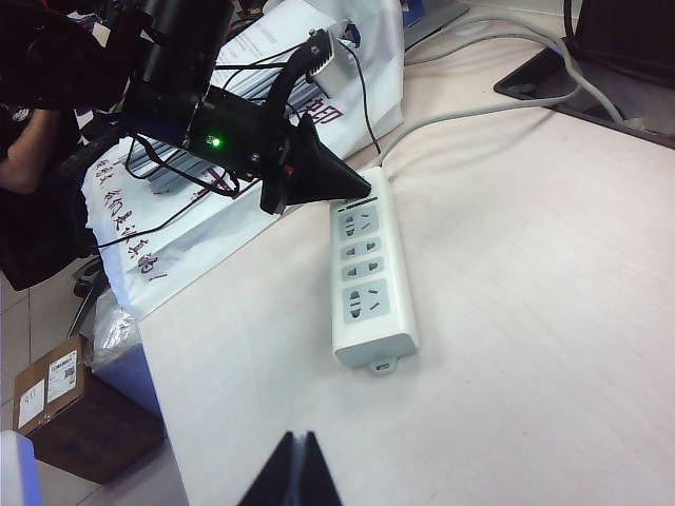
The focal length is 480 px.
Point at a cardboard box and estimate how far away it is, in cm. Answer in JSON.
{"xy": [85, 429], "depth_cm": 117.3}
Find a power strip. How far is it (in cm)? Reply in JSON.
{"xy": [373, 316], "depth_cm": 33.7}
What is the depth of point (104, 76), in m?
0.32
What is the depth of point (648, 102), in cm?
42.8
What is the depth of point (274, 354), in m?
0.39
